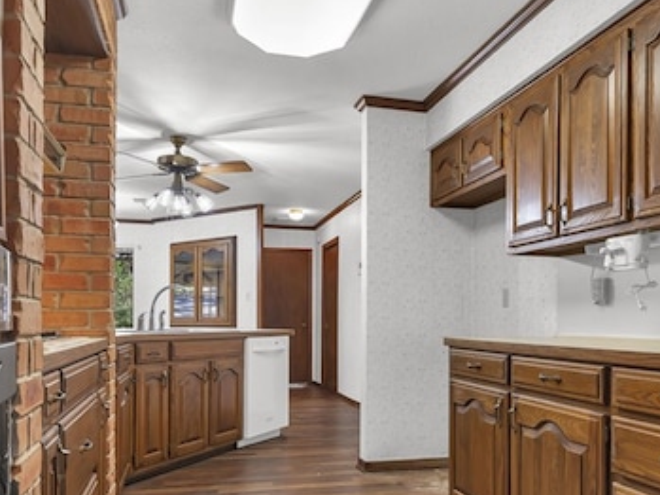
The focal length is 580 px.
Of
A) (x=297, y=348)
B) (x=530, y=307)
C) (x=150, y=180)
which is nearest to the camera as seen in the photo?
(x=530, y=307)

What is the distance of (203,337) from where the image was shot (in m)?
3.93

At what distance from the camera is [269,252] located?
27.8ft

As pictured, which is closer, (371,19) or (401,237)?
(371,19)

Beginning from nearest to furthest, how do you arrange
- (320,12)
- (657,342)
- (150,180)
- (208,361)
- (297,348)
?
(657,342) → (320,12) → (208,361) → (150,180) → (297,348)

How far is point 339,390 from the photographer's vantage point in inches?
280

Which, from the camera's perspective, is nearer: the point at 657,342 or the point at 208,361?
the point at 657,342

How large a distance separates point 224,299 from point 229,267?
0.43 m

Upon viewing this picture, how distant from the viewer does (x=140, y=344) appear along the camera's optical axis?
3.40m

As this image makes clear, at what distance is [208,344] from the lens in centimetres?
400

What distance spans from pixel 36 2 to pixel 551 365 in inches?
74.2

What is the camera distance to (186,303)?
7.87 m

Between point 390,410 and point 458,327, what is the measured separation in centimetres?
70

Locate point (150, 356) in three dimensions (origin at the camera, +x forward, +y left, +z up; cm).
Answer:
(347, 108, -66)

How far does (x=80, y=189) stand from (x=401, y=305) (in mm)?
2022

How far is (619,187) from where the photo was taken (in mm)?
2227

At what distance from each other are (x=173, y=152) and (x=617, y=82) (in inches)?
141

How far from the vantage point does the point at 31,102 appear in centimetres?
127

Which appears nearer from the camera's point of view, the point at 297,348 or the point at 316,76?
the point at 316,76

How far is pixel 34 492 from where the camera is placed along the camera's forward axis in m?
1.27

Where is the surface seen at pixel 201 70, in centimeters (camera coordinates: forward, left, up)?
(340, 72, 98)

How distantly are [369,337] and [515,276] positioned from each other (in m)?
0.94

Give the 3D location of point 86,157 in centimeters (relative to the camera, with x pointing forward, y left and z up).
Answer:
(245, 100, 36)
